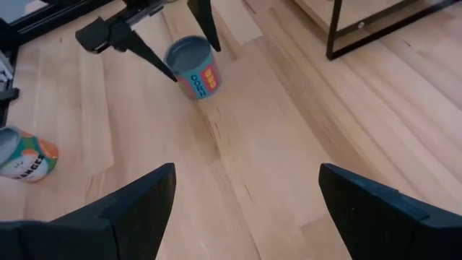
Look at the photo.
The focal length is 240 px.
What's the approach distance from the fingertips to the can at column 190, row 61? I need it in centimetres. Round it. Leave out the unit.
21
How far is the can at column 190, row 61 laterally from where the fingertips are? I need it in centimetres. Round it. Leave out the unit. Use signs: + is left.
+6
